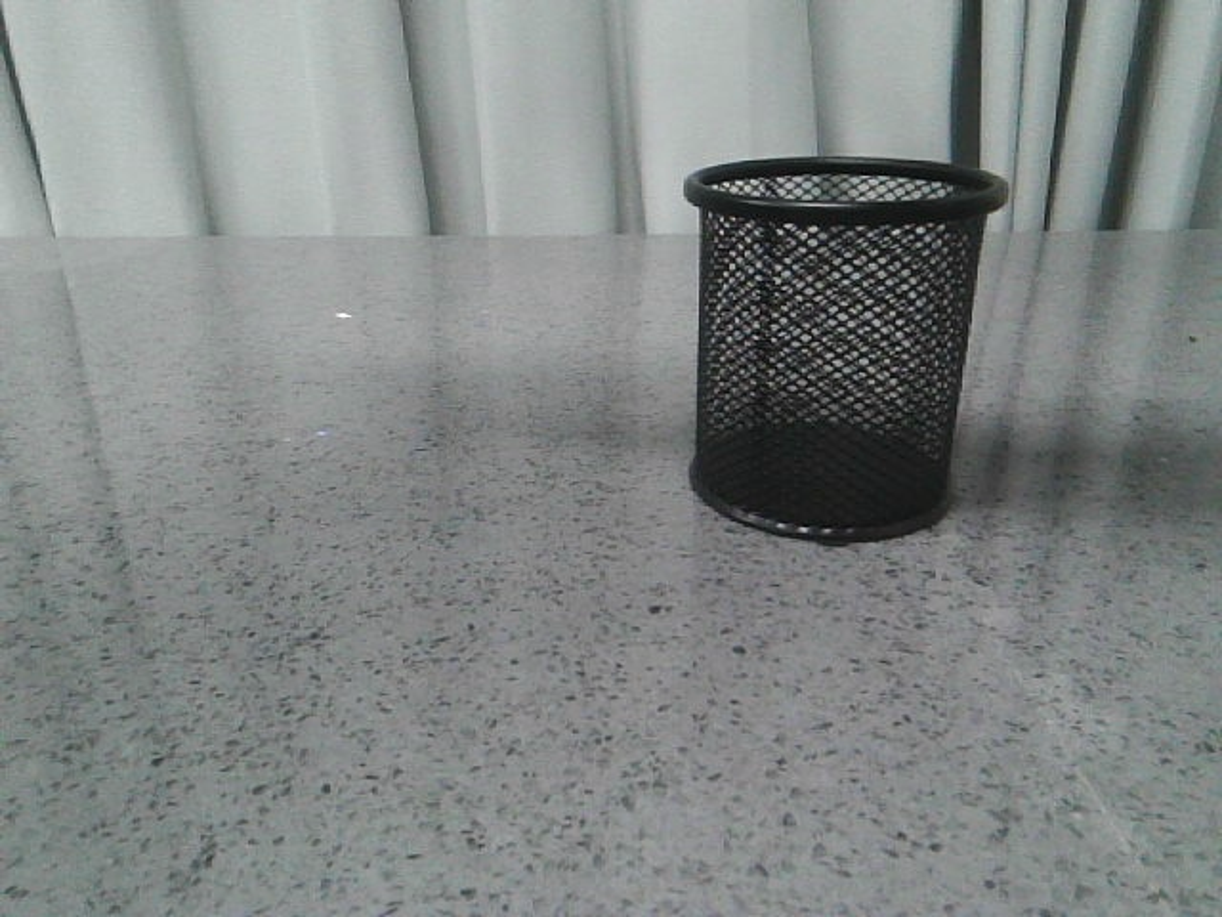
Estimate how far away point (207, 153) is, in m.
0.693
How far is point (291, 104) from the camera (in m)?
0.684
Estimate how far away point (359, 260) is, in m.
0.677
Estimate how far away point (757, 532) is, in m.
0.275
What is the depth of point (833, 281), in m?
0.241
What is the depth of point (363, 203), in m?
0.662
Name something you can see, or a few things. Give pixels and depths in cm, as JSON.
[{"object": "grey pleated curtain", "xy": [121, 119], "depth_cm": 63.7}, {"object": "black mesh pen cup", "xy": [839, 293], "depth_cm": 24.3}]
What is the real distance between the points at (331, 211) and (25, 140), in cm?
21.0
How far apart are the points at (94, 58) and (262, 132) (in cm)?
11.2
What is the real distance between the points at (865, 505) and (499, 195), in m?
0.468
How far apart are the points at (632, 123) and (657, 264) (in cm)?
10.6
